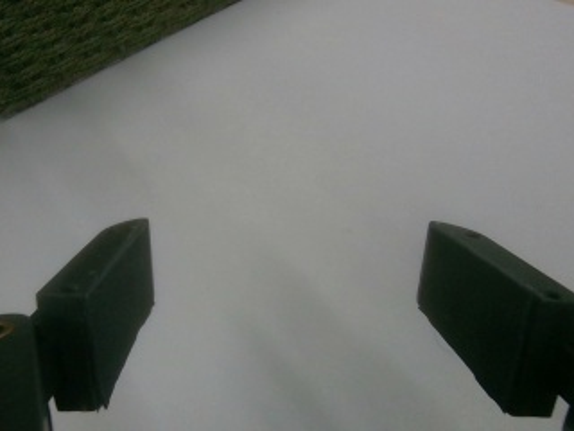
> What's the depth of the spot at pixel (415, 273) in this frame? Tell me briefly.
About 0.201 m.
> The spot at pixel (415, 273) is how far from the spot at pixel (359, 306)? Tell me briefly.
About 0.034 m.
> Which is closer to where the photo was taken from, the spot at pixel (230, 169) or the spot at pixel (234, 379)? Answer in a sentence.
The spot at pixel (234, 379) sits closer.
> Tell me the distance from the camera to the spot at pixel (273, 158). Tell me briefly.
Somewhere near 0.253 m.
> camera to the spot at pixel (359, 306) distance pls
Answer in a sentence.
It's roughly 0.192 m from the lens.
